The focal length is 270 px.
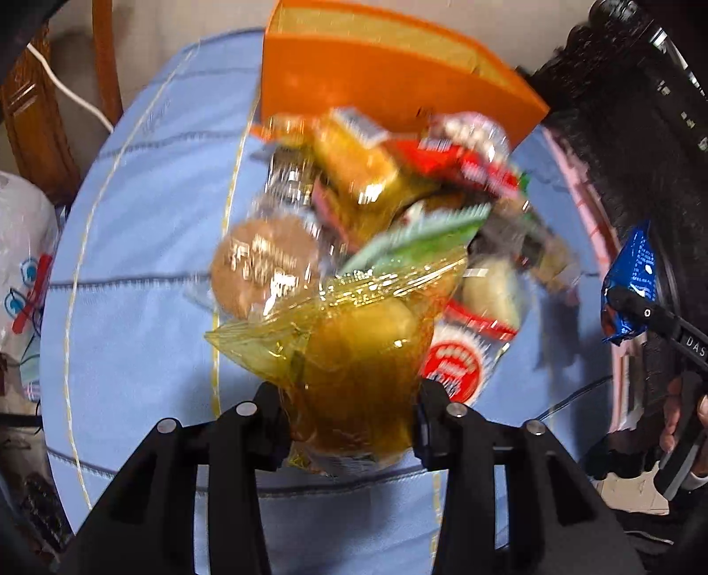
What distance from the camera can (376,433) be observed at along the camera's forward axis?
8.9 centimetres

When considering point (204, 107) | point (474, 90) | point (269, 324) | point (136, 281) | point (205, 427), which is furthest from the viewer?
point (204, 107)

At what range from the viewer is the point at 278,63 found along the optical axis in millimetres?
165

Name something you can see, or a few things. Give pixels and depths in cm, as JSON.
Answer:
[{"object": "yellow packet", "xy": [354, 354], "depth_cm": 8.3}, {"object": "orange box", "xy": [376, 79], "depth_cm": 19.5}]

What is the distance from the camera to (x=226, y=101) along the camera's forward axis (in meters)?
0.249

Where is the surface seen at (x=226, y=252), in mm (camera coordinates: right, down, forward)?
(-79, -24, 159)

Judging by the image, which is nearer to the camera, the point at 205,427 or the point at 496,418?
the point at 205,427

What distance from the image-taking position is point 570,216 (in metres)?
0.336

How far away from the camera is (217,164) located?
0.219m

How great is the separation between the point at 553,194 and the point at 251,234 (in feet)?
1.491

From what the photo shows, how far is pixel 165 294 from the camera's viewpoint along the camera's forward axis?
176 millimetres

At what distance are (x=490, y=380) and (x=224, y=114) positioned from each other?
1.290 ft

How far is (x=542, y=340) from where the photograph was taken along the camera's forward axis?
9.48 inches

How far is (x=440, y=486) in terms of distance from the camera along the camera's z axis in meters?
0.174

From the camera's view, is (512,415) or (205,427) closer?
(205,427)

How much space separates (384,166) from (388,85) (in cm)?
12.7

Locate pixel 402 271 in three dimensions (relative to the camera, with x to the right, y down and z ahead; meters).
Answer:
(0.018, -0.007, 0.096)

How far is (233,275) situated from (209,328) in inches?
1.97
